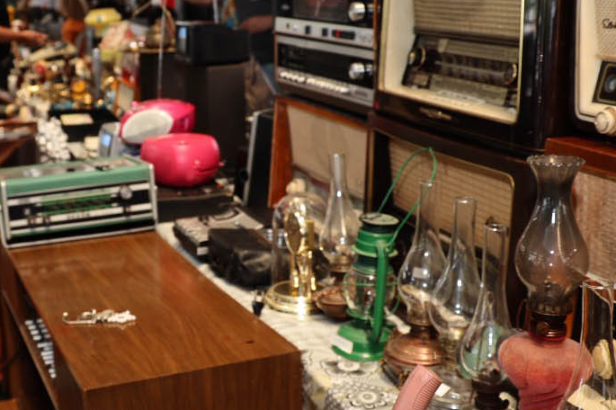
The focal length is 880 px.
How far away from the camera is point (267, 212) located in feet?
8.27

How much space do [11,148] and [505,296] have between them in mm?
2260

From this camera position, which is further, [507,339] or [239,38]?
[239,38]

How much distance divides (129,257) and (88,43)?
141 inches

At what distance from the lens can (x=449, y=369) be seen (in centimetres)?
160

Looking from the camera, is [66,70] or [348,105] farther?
[66,70]

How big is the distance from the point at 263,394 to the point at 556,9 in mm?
808

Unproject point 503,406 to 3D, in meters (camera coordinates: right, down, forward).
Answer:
(0.29, 0.31, 1.43)

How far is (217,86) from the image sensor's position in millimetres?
3309

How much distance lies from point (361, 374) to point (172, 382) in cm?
38

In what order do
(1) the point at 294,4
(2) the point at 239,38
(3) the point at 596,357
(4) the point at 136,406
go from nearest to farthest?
(3) the point at 596,357 < (4) the point at 136,406 < (1) the point at 294,4 < (2) the point at 239,38

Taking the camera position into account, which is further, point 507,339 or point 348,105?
point 348,105

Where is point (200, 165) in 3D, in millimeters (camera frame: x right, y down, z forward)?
(-329, -119, 2658)

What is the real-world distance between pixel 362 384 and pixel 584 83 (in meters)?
0.64

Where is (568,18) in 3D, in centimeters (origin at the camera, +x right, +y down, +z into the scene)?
(41, -30, 148)

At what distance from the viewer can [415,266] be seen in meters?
1.64

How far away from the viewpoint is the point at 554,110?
59.1 inches

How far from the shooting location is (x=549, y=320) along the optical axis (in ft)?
4.23

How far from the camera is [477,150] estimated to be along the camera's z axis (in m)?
1.64

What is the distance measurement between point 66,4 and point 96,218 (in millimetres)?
5255

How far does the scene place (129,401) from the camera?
4.72 feet

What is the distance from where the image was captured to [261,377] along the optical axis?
1574 mm

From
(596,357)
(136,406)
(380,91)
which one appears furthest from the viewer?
(380,91)
